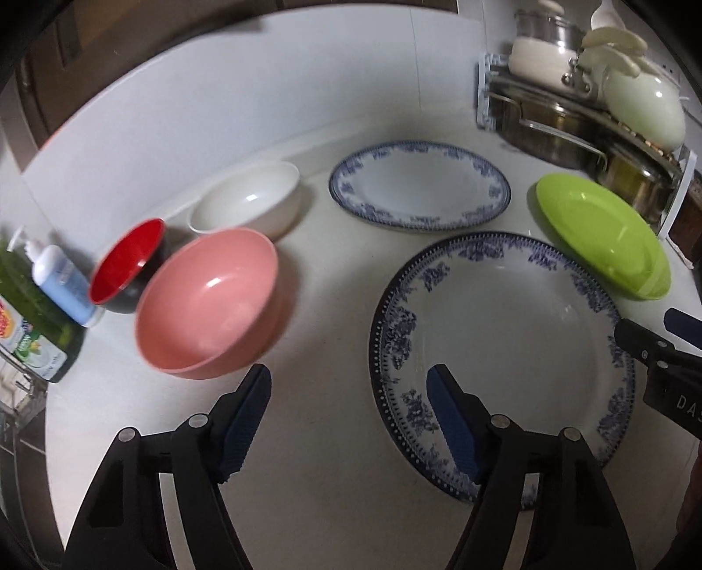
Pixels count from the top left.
**closer one? the red bowl at x=127, y=263 / the white countertop at x=329, y=439**
white countertop

**Work out how far the white bowl at x=248, y=200 is from the pink bowl at x=209, y=303. In metres, please.**
0.147

**From where this photo was taken, how far away is the large blue-patterned plate at x=505, y=351 in metres?**
0.159

**Can you tell how far the pink bowl at x=209, y=303 is from the camera in metres?**
0.211

**The white bowl at x=248, y=200 is how far from the camera in metres?**
0.294

**Which of the two, the smaller blue-patterned plate at x=419, y=187 or pixel x=446, y=479, is further from the camera?**
smaller blue-patterned plate at x=419, y=187

**What's the camera's distance to pixel x=159, y=266 in metres?**
0.215

**Give me the direct distance from the smaller blue-patterned plate at x=419, y=187 to the red bowl at x=127, y=263. In metres, please.**
0.365

